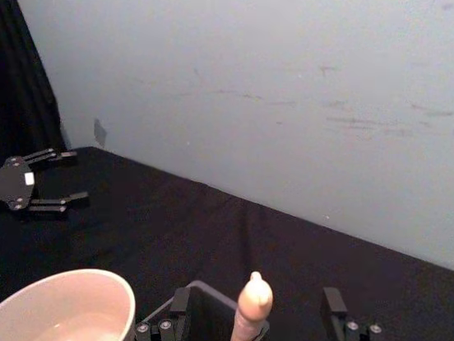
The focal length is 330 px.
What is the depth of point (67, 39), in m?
0.721
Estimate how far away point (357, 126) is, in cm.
38.8
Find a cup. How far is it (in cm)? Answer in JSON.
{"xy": [55, 335], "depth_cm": 30.8}
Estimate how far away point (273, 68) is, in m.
0.427
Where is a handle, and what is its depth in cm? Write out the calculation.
Position in the image: (252, 314)
Edges: (235, 317), (263, 323)
Apparent size = √((263 - 235)² + (323 - 317)²) = 29 px
Physical size ≈ 1.5 cm
Depth = focal length · physical size / apparent size = 330 · 1.5 / 29 = 17.1 cm
